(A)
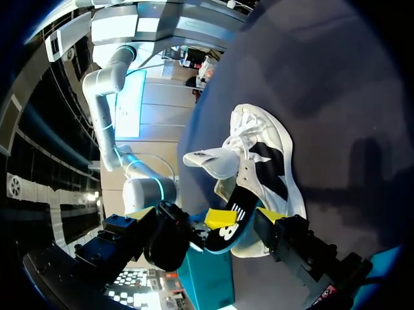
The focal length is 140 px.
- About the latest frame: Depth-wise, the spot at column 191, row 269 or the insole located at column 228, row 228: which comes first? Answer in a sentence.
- In the depth comparison of the spot at column 191, row 269 and the insole located at column 228, row 228, the closer one is the insole located at column 228, row 228.
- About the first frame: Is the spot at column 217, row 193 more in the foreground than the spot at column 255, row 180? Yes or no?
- No
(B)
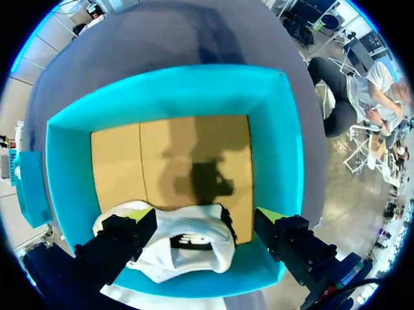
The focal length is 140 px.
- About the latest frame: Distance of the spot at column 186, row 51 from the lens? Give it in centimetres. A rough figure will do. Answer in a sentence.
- Relative to the camera, the spot at column 186, row 51 sits at a depth of 25 centimeters.
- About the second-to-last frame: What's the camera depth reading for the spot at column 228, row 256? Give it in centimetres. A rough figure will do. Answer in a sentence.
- The distance from the camera to the spot at column 228, row 256 is 36 centimeters.
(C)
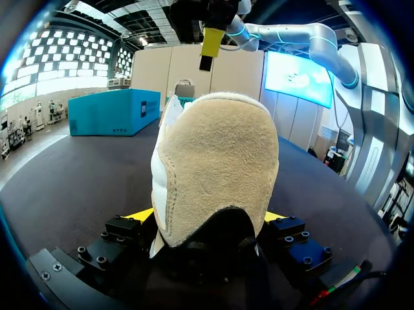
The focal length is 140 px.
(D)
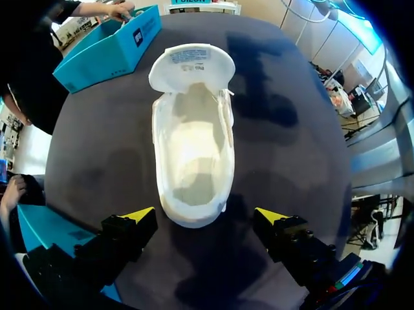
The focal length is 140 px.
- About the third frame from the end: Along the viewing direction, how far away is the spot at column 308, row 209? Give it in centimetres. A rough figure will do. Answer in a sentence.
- The distance from the camera to the spot at column 308, row 209 comes out to 27 centimeters.
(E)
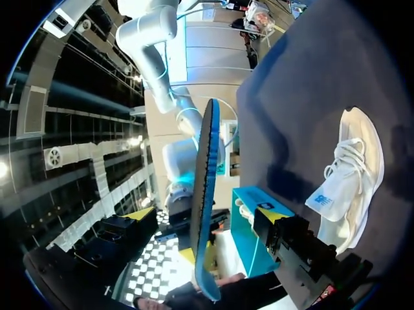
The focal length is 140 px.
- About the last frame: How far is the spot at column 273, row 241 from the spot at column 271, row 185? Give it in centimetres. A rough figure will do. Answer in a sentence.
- The actual distance between the spot at column 273, row 241 and the spot at column 271, row 185 is close to 54 centimeters.
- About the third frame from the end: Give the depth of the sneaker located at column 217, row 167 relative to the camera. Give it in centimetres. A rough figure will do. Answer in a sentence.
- The camera sees the sneaker located at column 217, row 167 at a depth of 6 centimeters.
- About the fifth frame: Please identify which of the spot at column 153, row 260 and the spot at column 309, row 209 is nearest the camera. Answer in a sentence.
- In the comparison between the spot at column 153, row 260 and the spot at column 309, row 209, the closer to the camera is the spot at column 309, row 209.
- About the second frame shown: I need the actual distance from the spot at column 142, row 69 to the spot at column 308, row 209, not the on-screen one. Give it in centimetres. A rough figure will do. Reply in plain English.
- Straight-line distance, the spot at column 142, row 69 to the spot at column 308, row 209: 54 centimeters.
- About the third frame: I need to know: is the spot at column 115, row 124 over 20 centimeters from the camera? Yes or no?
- Yes
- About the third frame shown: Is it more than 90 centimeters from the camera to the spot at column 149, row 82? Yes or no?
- Yes
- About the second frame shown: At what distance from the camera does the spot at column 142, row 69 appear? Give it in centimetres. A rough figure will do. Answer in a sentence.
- The distance from the camera to the spot at column 142, row 69 is 25 centimeters.
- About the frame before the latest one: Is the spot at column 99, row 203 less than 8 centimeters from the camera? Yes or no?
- No
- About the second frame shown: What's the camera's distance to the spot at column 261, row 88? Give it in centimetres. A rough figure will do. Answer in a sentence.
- The spot at column 261, row 88 sits 14 centimeters from the camera.
